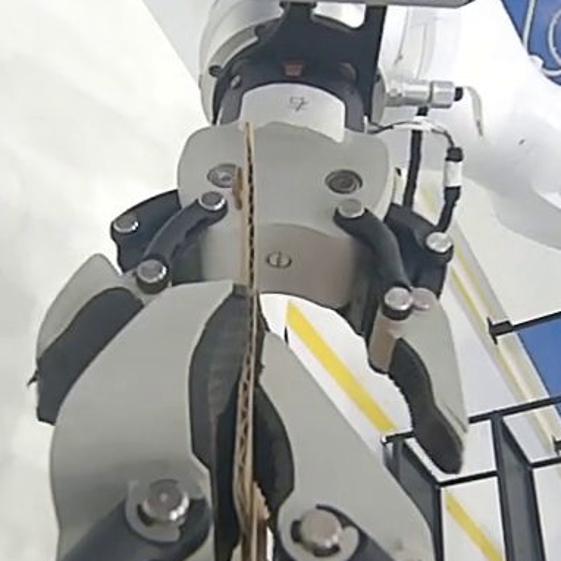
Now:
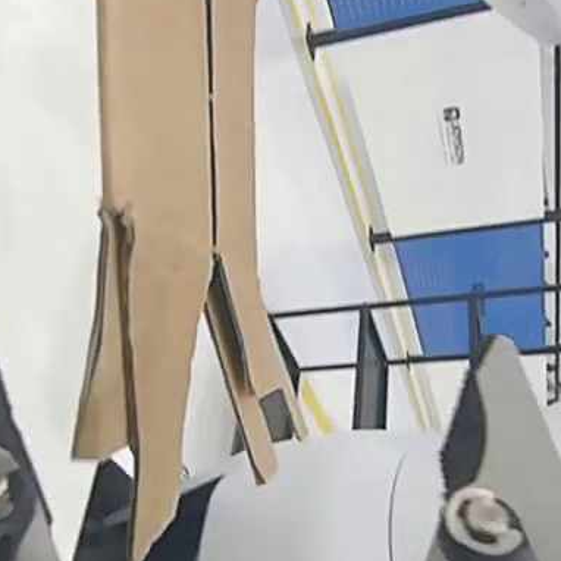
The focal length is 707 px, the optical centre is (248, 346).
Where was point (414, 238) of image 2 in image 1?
[537, 322]
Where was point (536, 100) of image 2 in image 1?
out of view
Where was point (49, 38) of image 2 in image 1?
hidden
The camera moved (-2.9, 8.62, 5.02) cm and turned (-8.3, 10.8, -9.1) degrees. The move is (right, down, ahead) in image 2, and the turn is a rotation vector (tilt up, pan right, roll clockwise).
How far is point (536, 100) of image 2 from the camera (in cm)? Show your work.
In image 1: out of view, so can't triangulate
Depth ≈ 336.0 cm
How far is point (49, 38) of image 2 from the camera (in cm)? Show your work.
In image 1: hidden, so can't triangulate
Depth ≈ 42.5 cm
